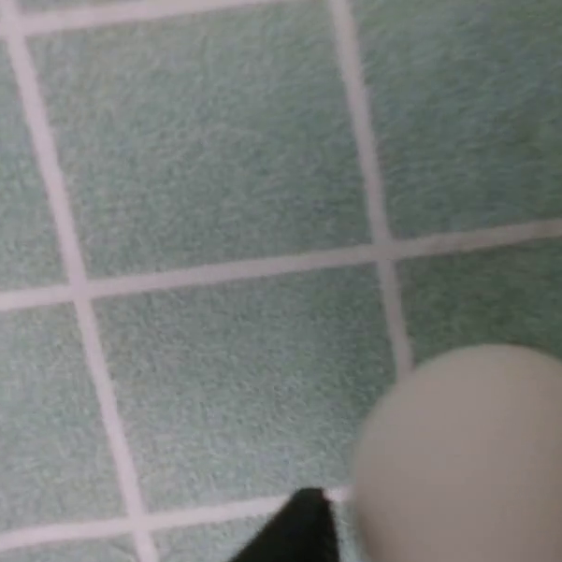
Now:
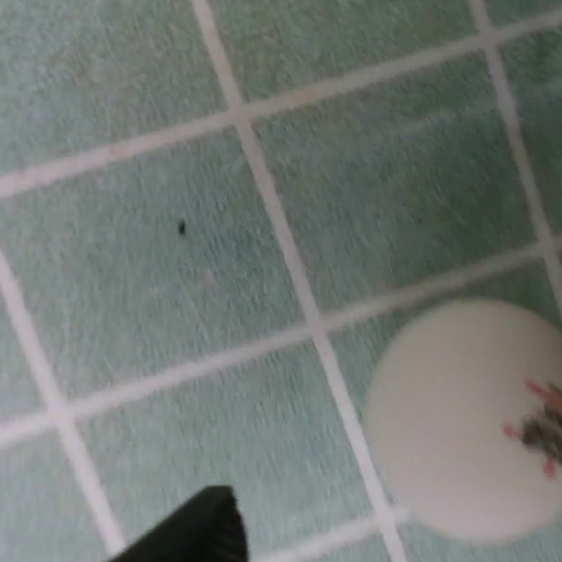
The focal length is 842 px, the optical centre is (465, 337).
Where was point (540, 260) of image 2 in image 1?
out of view
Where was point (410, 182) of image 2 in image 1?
out of view
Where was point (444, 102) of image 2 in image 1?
out of view
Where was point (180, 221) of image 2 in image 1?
out of view
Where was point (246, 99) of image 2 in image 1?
out of view
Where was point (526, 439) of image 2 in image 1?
out of view
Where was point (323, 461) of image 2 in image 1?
out of view
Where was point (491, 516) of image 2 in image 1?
out of view
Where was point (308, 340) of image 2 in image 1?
out of view
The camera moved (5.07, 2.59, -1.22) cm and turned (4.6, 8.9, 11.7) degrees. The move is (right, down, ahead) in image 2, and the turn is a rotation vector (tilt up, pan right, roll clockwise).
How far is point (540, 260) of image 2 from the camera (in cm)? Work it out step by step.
In image 1: out of view, so can't triangulate
Depth ≈ 16.6 cm
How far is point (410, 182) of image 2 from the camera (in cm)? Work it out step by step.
In image 1: out of view, so can't triangulate
Depth ≈ 16.0 cm
